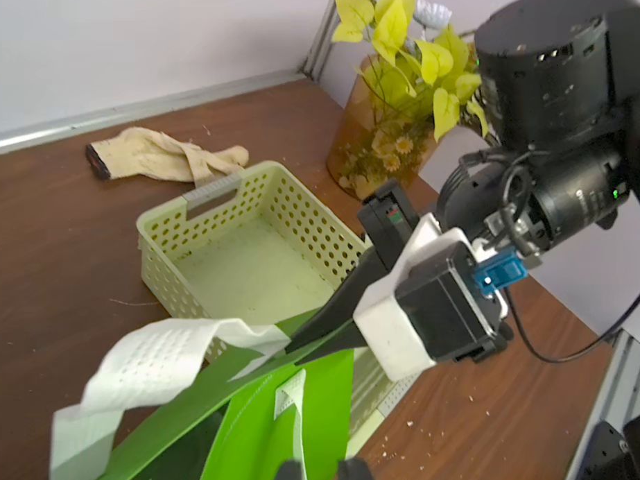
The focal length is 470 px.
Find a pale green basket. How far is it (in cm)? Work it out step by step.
Position in the image: (250, 252)
Endpoints: (152, 290), (335, 216)
Span in the image = √((335 − 152)² + (290 − 216)²) = 197 px
Physical span ≈ 22.8 cm
Depth = focal length × physical span ÷ span in the image = 470 × 22.8 ÷ 197 = 54.4 cm
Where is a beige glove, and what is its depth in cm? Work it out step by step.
Position in the image: (139, 152)
Endpoints: (86, 151), (247, 160)
Span in the image = √((247 − 86)² + (160 − 151)²) = 161 px
Physical span ≈ 21.2 cm
Depth = focal length × physical span ÷ span in the image = 470 × 21.2 ÷ 161 = 61.9 cm
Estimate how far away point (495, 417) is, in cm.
56.3
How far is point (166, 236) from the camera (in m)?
0.518
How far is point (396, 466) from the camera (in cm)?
48.1
